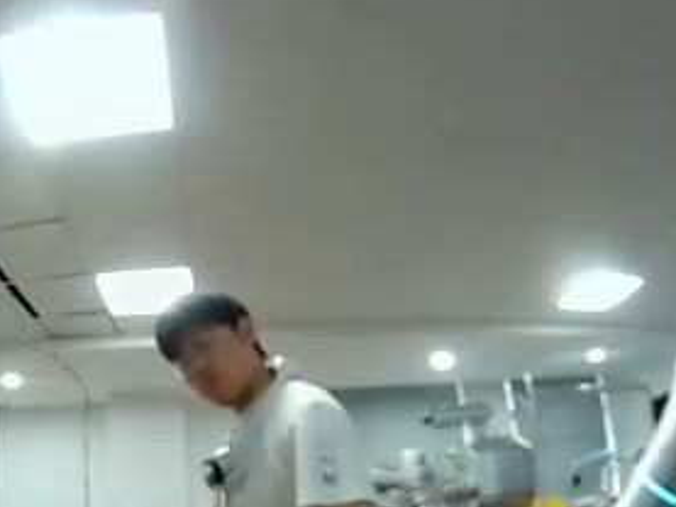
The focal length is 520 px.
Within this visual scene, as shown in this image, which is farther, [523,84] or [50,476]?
[50,476]

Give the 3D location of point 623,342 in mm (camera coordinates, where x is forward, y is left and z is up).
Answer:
(5264, -3332, -755)

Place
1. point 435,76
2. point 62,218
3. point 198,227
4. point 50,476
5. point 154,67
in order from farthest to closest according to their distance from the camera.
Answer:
point 50,476 > point 198,227 > point 62,218 > point 435,76 > point 154,67

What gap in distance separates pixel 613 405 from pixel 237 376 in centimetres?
621.7

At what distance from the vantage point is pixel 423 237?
3111 mm

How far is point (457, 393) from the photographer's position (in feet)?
18.097

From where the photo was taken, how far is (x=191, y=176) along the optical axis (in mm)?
2304

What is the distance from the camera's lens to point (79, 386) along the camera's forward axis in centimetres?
428.0

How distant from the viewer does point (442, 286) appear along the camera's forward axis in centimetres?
377.2

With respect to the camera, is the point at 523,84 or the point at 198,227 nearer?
the point at 523,84

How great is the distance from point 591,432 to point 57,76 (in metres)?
6.118

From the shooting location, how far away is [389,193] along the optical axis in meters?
2.683

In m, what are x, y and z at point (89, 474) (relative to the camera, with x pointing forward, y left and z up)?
(4.278, 2.402, -2.121)

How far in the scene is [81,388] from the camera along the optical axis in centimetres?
434.3

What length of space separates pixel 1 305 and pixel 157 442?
2.340 m

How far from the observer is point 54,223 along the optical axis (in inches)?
92.33

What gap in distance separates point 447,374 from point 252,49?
169.84 inches

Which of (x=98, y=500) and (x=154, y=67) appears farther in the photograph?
(x=98, y=500)

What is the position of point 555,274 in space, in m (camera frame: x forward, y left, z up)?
(3.774, -1.688, -0.066)

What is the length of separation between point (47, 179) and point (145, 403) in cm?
333.1

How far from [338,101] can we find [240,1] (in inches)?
24.34

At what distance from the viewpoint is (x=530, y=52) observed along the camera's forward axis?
6.242ft

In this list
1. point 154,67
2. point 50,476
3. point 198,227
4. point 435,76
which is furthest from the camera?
point 50,476
